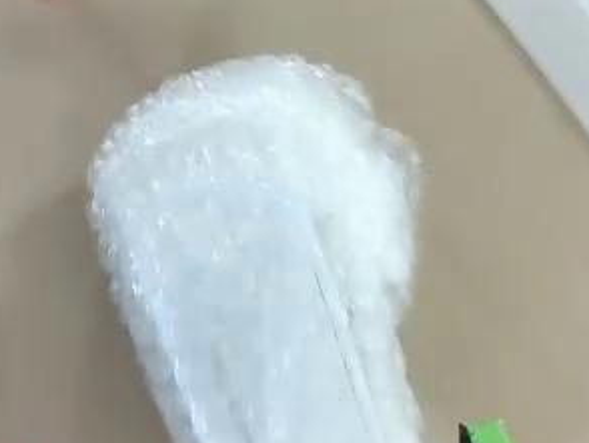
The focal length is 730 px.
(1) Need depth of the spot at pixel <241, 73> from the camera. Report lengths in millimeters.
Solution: 179 mm
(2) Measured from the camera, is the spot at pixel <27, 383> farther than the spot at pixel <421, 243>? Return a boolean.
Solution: false
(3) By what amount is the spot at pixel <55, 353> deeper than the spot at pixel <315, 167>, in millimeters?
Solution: 65 mm
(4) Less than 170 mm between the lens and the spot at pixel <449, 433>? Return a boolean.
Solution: false
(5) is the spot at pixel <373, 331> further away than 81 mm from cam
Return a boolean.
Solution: true
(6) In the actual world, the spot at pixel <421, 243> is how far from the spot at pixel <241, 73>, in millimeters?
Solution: 125 mm
